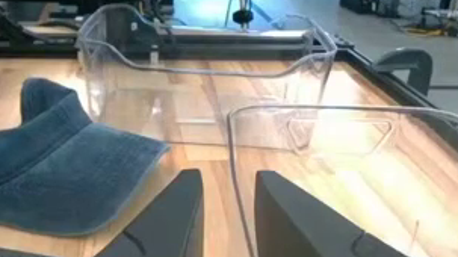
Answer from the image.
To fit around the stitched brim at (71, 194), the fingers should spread 2.8 in.
